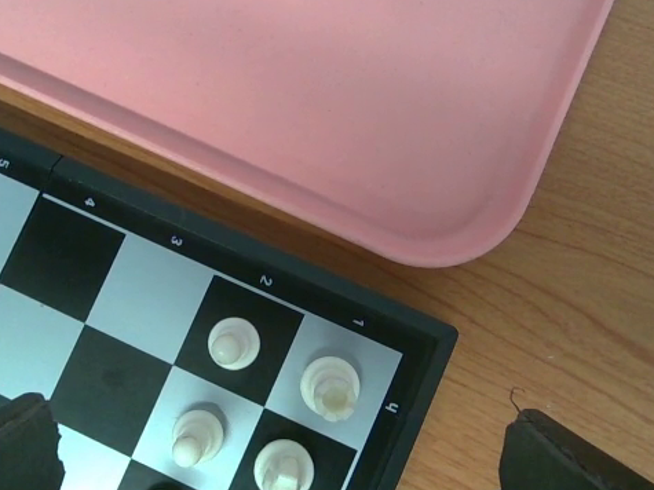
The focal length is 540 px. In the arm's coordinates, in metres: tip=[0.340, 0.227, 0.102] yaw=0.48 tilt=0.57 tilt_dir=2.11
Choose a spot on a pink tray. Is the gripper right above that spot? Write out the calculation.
Pink tray: pixel (249, 79)
Spot straight below the gripper: (293, 378)
Offset right in the picture ≈ -0.016 m
Offset up in the picture ≈ 0.103 m
Picture right, in the arm's axes = (cos(yaw), sin(yaw)) = (cos(0.48), sin(0.48)) = (0.887, 0.462)
Picture up, in the arm's axes = (-sin(yaw), cos(yaw)) = (-0.462, 0.887)
Move = offset right × picture right + offset up × picture up = -0.016 × (0.887, 0.462) + 0.103 × (-0.462, 0.887) = (-0.062, 0.084) m
Target = tip + move = (0.340, 0.227) + (-0.062, 0.084) = (0.278, 0.311) m
Length of the move = √((-0.062)² + 0.084²) = 0.104 m
Lined up (within 0.02 m)? 0.104 ≥ 0.02, so no
